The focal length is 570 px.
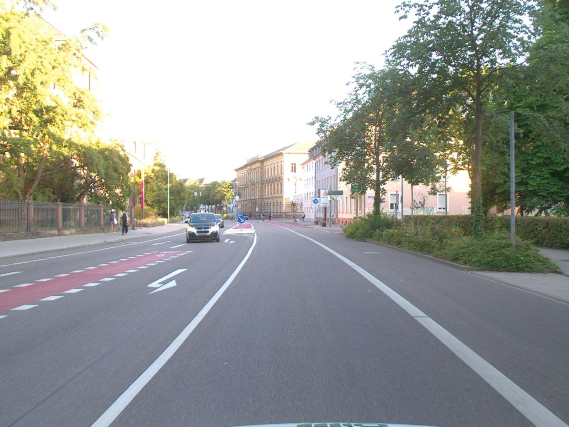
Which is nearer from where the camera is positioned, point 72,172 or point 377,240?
point 377,240

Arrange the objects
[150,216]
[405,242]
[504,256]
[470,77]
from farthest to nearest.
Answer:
[150,216] > [405,242] > [470,77] > [504,256]

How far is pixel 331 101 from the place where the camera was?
35843 millimetres

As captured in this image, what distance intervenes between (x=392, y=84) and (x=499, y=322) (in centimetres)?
1194

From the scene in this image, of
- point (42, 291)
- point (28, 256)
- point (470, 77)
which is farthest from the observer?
point (28, 256)

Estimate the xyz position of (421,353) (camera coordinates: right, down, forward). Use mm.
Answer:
(1510, 1471, 6281)

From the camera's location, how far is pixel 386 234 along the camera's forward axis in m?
29.7

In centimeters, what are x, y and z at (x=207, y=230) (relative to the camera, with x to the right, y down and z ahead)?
(-424, 89, 3179)

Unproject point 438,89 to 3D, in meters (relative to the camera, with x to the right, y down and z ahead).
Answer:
(5.04, -3.88, 18.60)

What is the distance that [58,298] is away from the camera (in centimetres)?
1088

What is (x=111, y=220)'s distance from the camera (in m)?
42.1

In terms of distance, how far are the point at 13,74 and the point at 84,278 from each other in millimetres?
20859

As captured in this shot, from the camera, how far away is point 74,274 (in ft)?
49.6

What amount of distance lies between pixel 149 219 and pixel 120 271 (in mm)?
54816

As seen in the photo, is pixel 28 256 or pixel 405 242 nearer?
pixel 28 256

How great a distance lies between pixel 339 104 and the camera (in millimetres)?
35834

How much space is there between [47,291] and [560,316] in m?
9.57

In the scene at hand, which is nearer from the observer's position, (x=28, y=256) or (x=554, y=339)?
(x=554, y=339)

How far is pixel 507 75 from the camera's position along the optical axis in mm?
17931

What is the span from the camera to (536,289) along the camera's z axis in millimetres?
11970

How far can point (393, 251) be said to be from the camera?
24.7 meters

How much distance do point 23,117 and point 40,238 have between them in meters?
6.72

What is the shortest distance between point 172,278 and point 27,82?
71.1 ft
